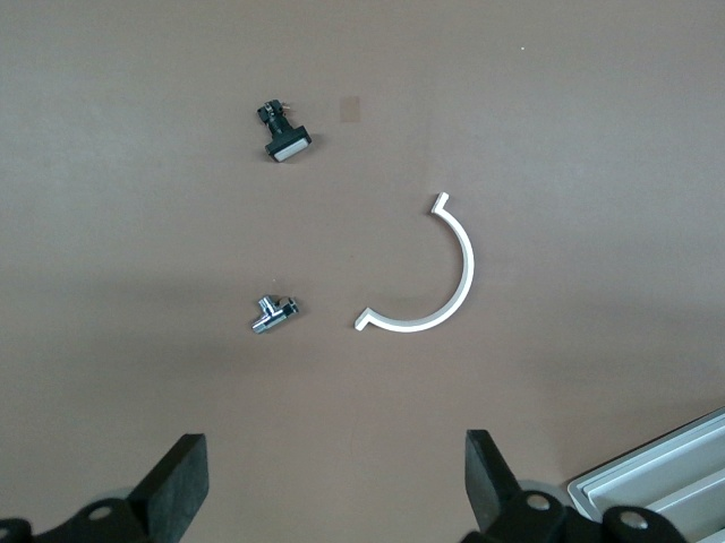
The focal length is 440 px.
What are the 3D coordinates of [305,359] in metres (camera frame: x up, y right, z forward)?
(-0.104, -0.077, 0.554)

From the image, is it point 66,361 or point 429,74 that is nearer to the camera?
point 429,74

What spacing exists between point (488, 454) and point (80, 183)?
22.04 inches

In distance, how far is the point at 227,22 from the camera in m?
0.494

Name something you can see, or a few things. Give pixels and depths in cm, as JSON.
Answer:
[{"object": "table", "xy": [334, 476], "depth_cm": 58.0}]

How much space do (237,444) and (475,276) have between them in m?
0.374

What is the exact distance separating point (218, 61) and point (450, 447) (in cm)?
55.6

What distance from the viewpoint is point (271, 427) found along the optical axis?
1.857 ft

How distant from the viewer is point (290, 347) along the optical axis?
0.552 metres

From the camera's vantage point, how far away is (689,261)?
552mm

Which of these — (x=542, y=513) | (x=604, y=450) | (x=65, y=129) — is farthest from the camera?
(x=604, y=450)

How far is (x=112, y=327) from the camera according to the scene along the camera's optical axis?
0.540 m

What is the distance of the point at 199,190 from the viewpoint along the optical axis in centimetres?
52.0

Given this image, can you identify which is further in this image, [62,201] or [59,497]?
[59,497]

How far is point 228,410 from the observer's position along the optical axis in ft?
1.840

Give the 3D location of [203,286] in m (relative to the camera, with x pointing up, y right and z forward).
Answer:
(-0.013, -0.199, 0.537)

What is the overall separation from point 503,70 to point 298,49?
0.240 m

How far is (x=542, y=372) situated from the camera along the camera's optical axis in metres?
0.568
